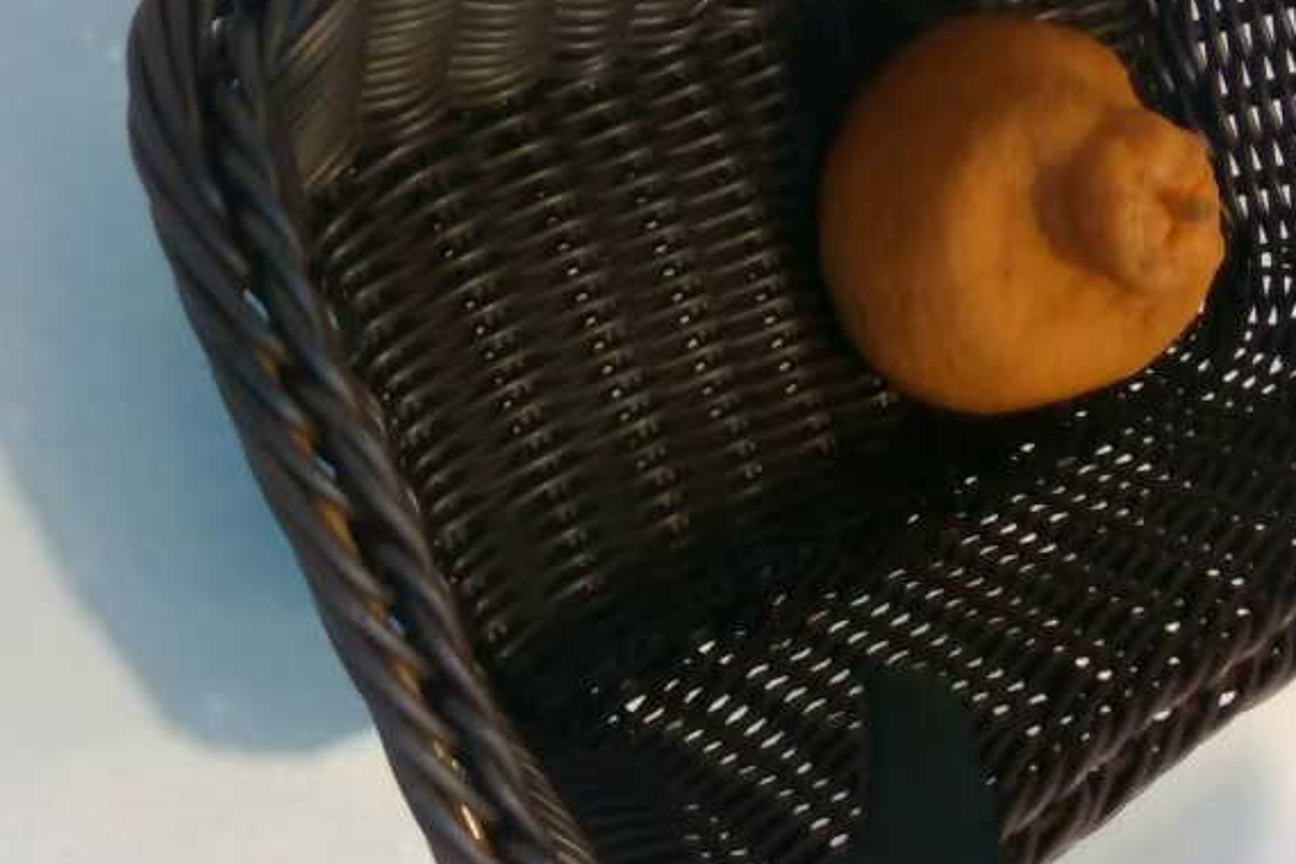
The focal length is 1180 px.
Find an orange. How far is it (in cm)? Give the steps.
Position in the image: (1017, 214)
Edge pixels: (866, 89), (1151, 360)
Size in pixels = sqrt((1151 - 866)^2 + (360 - 89)^2) = 393 px
Actual size: about 6.3 cm
Distance from the camera = focal length * actual size / size in pixels = 1180 * 6.3 / 393 = 18.9 cm
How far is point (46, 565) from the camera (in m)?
0.164
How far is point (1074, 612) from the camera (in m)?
0.186
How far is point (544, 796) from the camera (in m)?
0.143
